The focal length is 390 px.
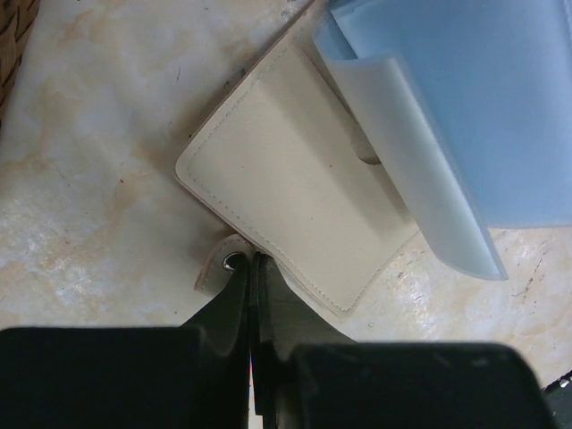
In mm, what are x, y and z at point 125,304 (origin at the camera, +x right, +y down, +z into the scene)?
(-62, 35, 145)

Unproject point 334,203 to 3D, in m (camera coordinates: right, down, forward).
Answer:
(0.019, -0.004, 0.156)

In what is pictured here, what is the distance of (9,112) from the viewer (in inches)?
4.33

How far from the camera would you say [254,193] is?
14.3cm

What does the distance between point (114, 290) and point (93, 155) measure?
0.052 m

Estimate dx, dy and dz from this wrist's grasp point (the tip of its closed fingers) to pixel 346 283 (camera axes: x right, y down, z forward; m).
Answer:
(0.037, 0.011, 0.023)

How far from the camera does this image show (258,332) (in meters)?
0.084

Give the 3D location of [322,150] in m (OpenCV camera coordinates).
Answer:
(0.013, -0.024, 0.146)

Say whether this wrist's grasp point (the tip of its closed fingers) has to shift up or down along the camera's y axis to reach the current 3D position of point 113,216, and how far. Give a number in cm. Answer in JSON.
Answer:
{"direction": "up", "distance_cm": 1.9}

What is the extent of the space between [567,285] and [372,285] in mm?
129

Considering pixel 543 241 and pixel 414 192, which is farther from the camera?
pixel 543 241

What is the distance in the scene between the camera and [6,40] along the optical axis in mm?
83

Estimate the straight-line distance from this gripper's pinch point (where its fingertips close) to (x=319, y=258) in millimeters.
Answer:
28

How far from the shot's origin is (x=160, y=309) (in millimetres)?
151

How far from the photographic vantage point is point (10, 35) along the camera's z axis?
0.273 feet

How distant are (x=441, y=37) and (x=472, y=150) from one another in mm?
37

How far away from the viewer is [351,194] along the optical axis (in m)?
0.157

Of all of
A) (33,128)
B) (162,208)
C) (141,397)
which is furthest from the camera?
(162,208)

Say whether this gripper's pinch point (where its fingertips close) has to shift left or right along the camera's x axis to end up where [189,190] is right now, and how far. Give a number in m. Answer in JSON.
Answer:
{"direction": "left", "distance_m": 0.023}

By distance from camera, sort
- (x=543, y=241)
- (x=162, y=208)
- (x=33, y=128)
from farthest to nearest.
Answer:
(x=543, y=241), (x=162, y=208), (x=33, y=128)

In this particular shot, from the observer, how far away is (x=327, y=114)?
142mm

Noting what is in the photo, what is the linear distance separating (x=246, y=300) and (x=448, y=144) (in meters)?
0.081

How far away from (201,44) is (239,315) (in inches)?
3.37

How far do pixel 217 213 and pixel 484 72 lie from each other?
0.093 meters

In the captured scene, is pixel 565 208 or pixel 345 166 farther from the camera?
pixel 345 166

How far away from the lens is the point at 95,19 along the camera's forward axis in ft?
0.359

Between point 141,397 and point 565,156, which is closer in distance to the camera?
point 141,397
